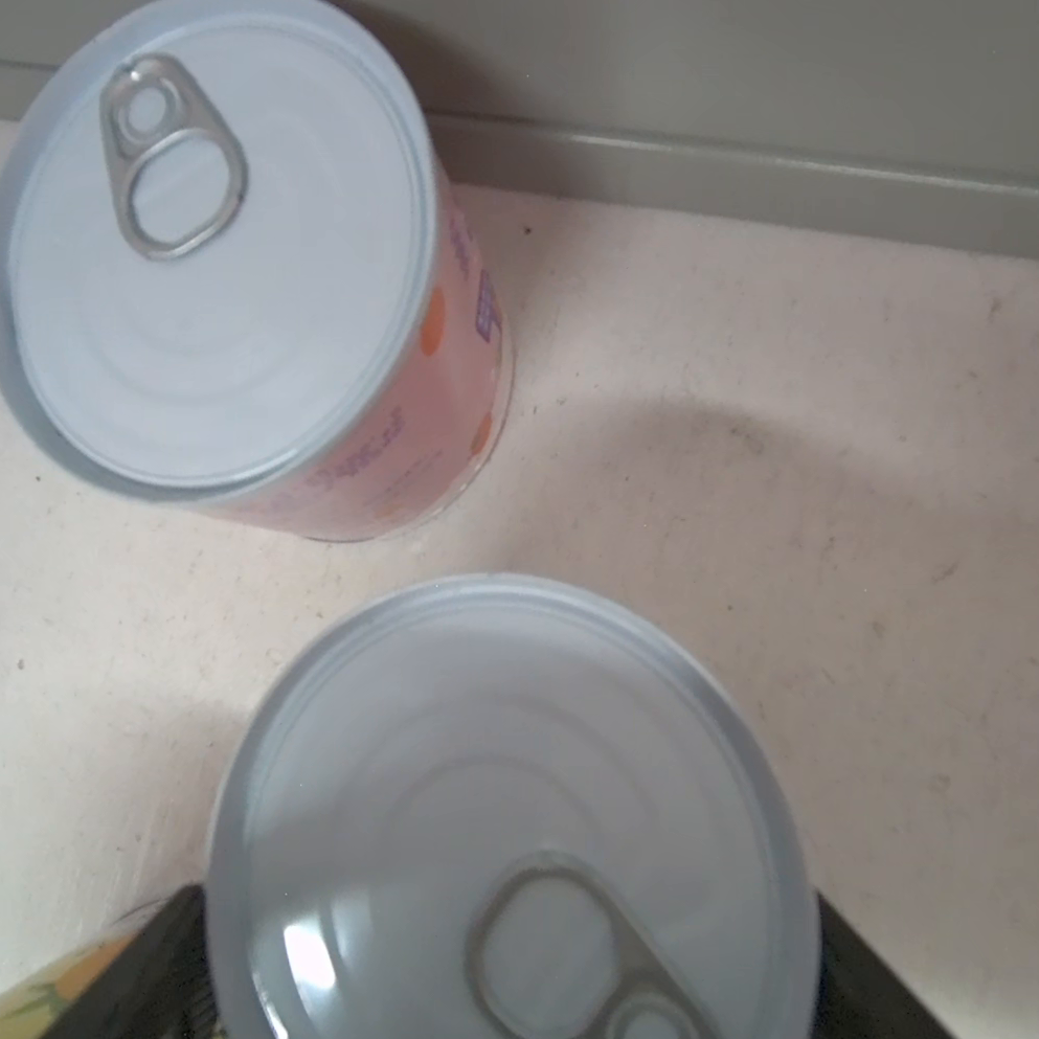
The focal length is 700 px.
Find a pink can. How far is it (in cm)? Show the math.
Location: (252, 346)
Opposite edges: (0, 381), (450, 192)
Apparent size = √((450 − 0)² + (381 − 192)²) = 488 px
True size ≈ 7.4 cm
Distance from the camera = focal length × true size ÷ apparent size = 700 × 7.4 ÷ 488 = 10.6 cm
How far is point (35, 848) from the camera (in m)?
0.167
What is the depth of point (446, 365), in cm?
11.3
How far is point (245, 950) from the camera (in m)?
0.078
